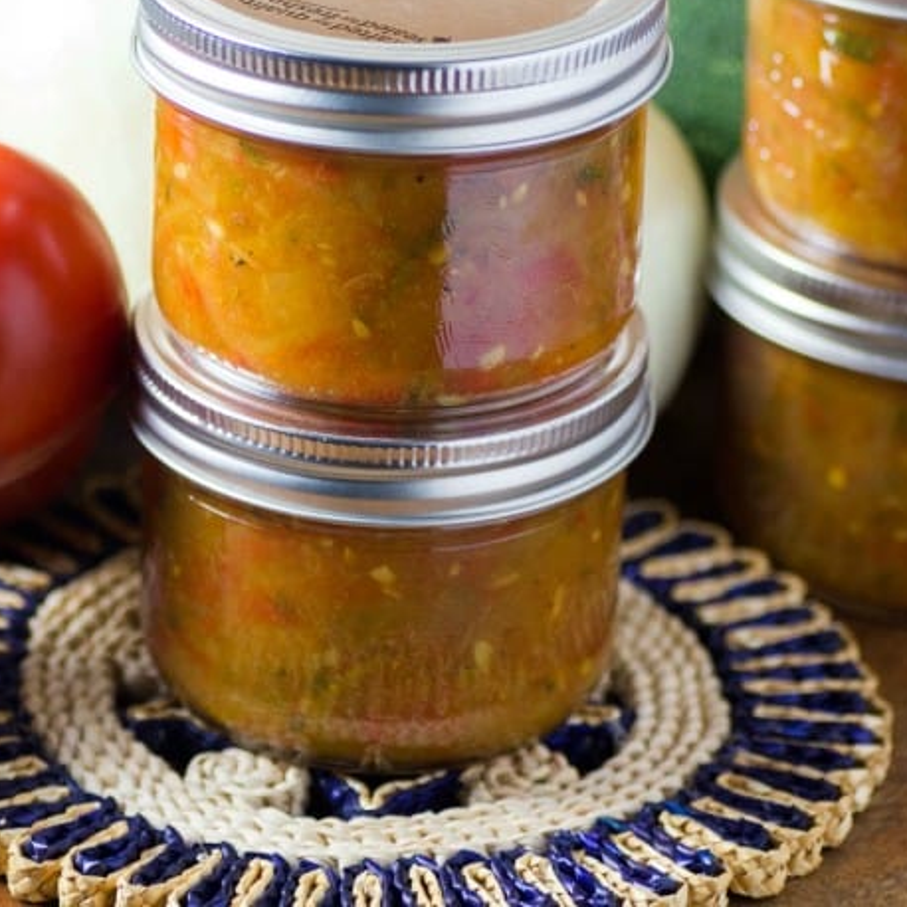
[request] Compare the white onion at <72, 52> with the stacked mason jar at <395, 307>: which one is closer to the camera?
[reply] the stacked mason jar
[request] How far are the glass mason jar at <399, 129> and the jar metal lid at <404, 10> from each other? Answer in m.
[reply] 0.03m
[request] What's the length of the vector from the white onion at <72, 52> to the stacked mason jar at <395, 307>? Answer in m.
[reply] 0.14m
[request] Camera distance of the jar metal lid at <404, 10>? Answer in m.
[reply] 0.49m
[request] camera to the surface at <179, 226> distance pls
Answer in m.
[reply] 0.50m
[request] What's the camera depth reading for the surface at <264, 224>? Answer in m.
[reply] 0.48m
